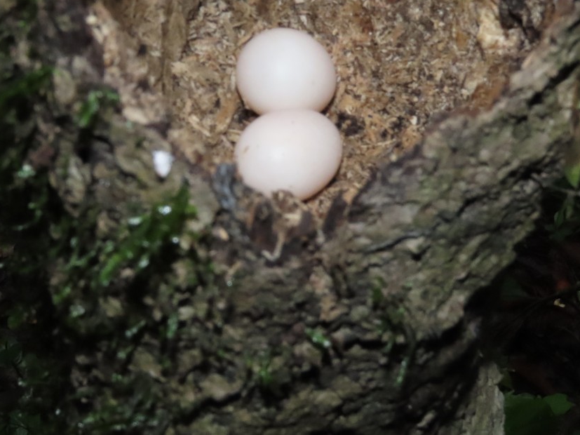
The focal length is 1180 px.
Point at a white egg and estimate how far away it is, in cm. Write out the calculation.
Position in the image: (290, 152)
Edge pixels: (235, 157), (341, 148)
Size in pixels = √((341 − 235)² + (157 − 148)²) = 106 px
Actual size ≈ 2.9 cm
Depth = focal length × actual size / size in pixels = 1180 × 2.9 / 106 = 32.3 cm
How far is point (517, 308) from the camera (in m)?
0.42
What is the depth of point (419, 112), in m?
0.36
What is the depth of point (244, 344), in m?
0.27
